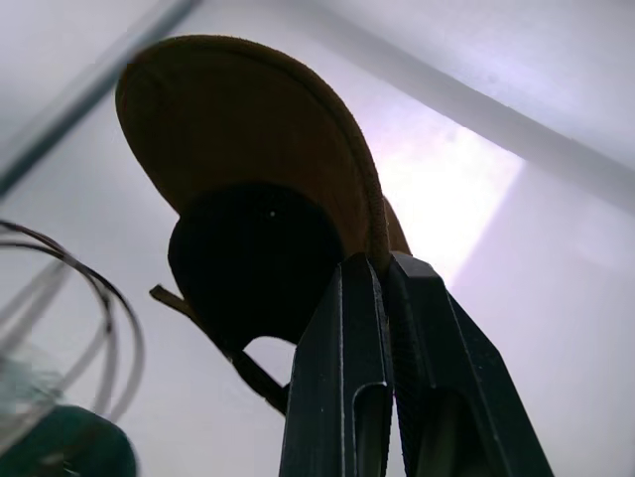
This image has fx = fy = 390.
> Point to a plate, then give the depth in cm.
No plate in view, so I can't say.
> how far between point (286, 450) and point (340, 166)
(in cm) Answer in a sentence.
The distance from point (286, 450) to point (340, 166) is 6.7 cm.
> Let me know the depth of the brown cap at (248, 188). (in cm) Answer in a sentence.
The brown cap at (248, 188) lies at roughly 15.2 cm from the camera.
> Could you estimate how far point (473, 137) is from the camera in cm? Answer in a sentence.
The estimated depth of point (473, 137) from the camera is 74.2 cm.
